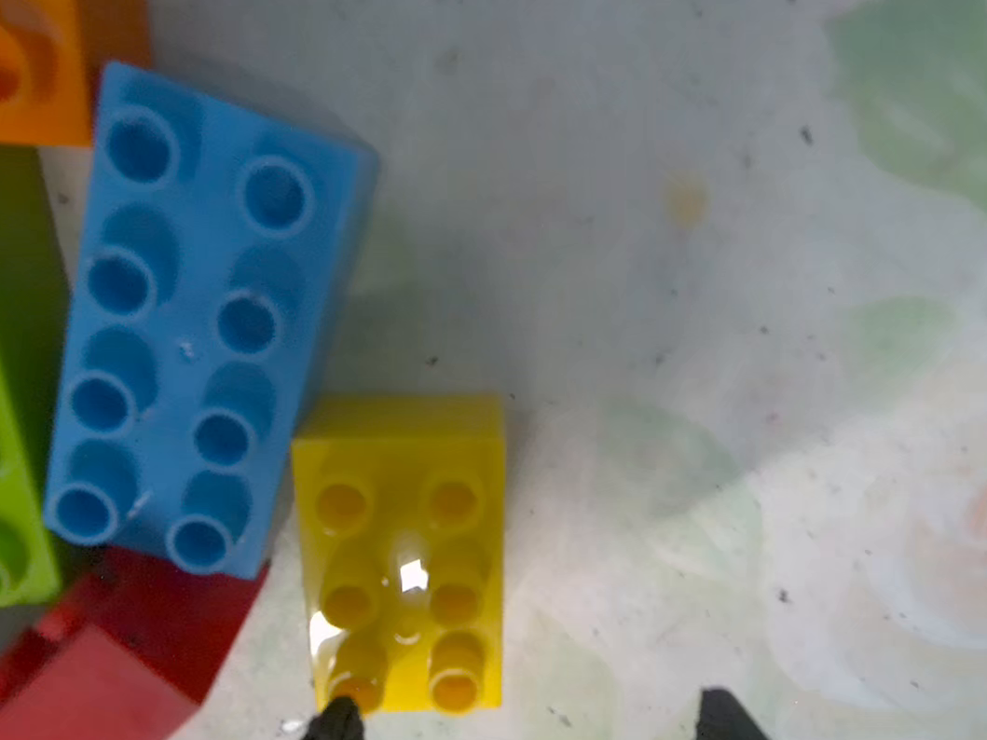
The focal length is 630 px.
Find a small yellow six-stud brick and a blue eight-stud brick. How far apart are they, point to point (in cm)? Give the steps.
Small yellow six-stud brick: pixel (402, 557), depth ~ 10.2 cm
Blue eight-stud brick: pixel (201, 324), depth ~ 8.9 cm
Offset across the image ~ 4.3 cm
Depth offset = 10.2 - 8.9 = 1.3 cm
Straight-line distance = sqrt(offset across the image**2 + depth offset**2) = sqrt(4.3**2 + 1.3**2) = 4.5 cm
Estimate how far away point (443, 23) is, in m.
0.096
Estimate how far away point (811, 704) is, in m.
0.140
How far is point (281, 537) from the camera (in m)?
0.120
